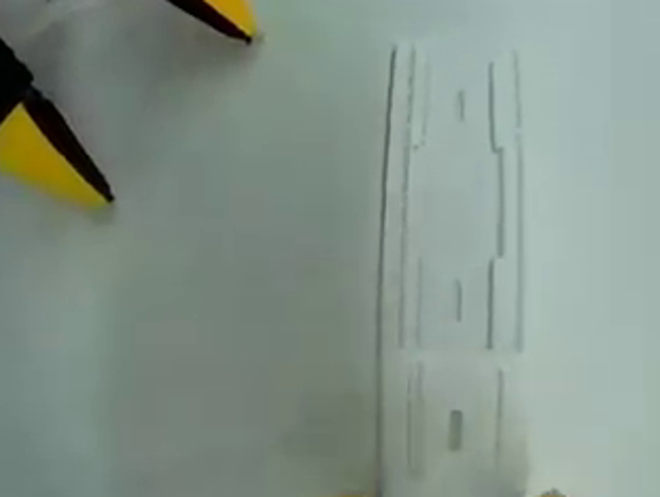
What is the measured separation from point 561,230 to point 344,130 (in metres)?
0.070

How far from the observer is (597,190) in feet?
0.376

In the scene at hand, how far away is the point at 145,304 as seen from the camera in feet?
0.446

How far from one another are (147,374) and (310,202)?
7.5 cm

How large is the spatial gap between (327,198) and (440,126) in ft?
0.128

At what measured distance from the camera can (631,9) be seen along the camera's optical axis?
4.75 inches

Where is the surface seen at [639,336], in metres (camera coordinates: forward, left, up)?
(0.106, -0.089, -0.025)

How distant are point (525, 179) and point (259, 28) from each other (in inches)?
4.06

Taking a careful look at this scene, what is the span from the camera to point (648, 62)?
0.117m

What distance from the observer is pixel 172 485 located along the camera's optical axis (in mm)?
127

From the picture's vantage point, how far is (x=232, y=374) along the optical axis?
0.127m

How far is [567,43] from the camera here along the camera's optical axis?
0.123 metres

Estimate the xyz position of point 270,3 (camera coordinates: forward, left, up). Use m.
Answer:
(0.145, 0.026, 0.088)

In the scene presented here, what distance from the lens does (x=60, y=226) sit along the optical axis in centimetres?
14.8

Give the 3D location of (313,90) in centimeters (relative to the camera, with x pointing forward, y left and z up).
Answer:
(13.5, 0.7, 4.9)

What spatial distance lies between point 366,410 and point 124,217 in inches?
3.97

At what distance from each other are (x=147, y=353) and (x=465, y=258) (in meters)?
0.103

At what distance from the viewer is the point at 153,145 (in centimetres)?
14.4
